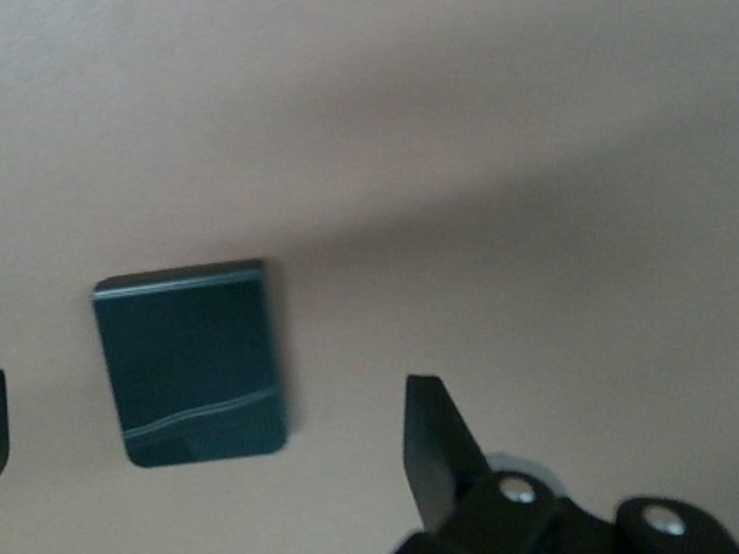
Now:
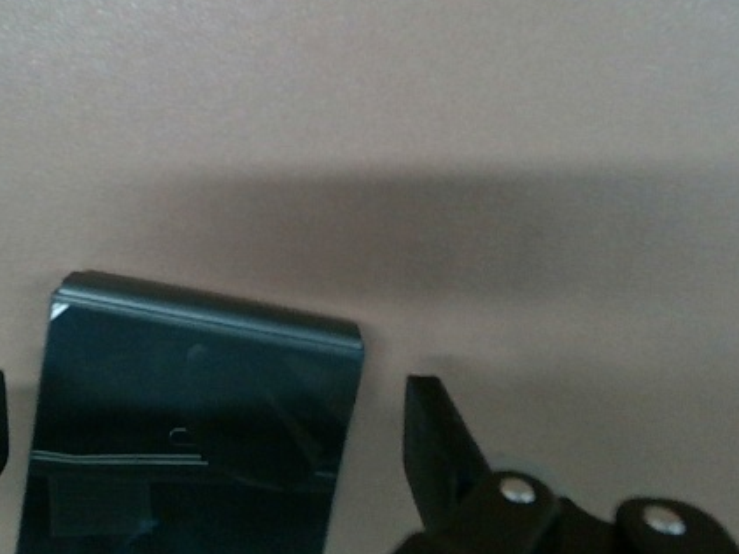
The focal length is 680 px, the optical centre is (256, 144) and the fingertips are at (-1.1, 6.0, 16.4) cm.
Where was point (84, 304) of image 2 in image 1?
[121, 296]
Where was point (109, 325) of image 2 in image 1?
[145, 310]
